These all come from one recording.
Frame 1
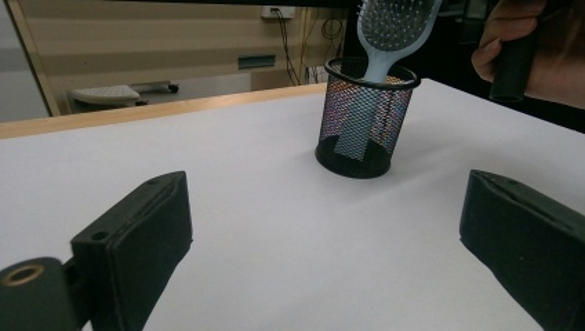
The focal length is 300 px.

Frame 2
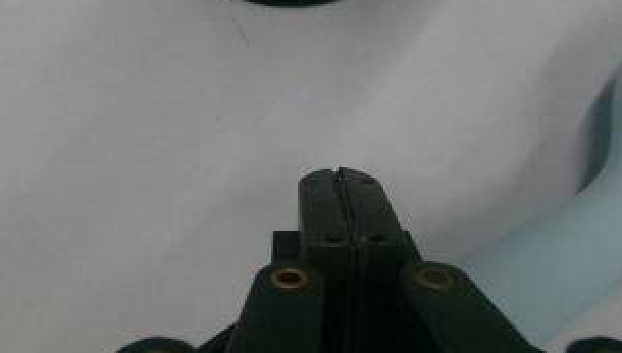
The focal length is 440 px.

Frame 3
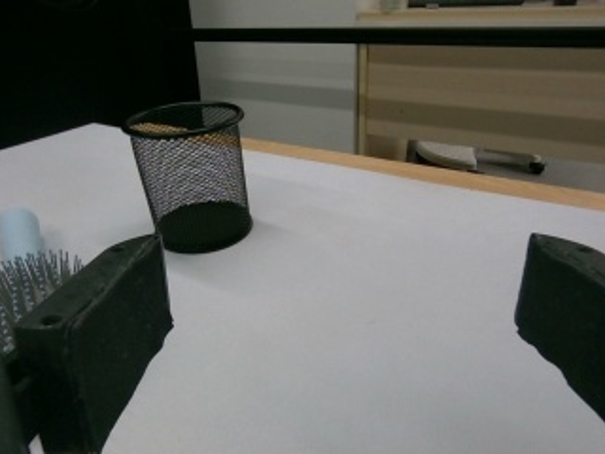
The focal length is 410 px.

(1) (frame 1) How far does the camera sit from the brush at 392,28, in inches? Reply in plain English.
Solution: Along the camera's viewing axis, the brush at 392,28 is 11.2 inches out.
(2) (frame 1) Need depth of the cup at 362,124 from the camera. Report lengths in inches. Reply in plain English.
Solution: The image puts the cup at 362,124 at a depth of 10.7 inches.
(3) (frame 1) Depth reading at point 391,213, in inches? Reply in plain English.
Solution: Point 391,213 has a depth from the camera of 10.2 inches.
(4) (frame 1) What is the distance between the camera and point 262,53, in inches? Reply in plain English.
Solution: The distance between the lens and point 262,53 is 60.4 inches.
